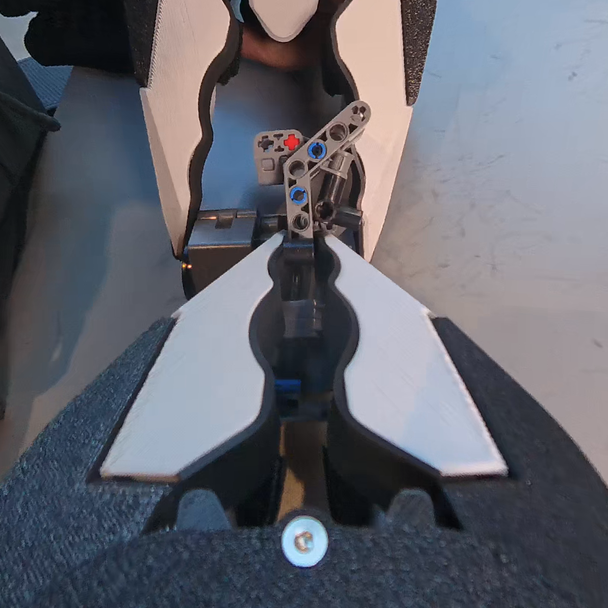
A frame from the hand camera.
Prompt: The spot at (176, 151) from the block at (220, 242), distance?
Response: about 3.7 centimetres

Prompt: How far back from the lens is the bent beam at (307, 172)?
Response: about 12.5 centimetres

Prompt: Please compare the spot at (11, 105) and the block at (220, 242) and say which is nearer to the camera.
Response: the block at (220, 242)

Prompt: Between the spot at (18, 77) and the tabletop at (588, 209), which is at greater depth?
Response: the spot at (18, 77)

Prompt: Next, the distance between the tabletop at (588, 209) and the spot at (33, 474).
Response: about 19.7 centimetres

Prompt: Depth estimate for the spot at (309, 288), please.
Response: about 13.1 centimetres

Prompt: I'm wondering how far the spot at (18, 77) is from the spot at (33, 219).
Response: about 9.0 centimetres

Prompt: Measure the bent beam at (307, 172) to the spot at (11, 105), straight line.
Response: about 19.6 centimetres

